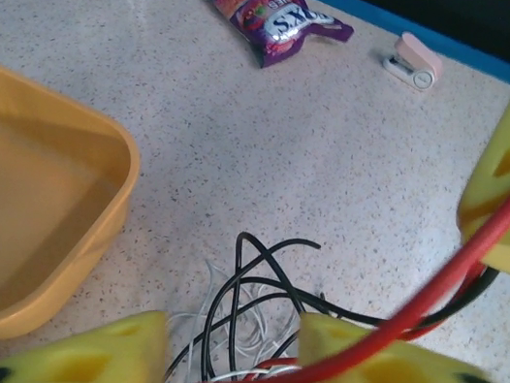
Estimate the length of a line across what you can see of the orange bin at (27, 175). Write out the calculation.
Real size ≈ 17.5 cm
Edges: (28, 79), (28, 332)
Size in the image = 332 − 79 = 253 px
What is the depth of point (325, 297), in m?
0.288
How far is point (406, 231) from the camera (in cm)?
33.3
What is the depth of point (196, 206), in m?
0.315
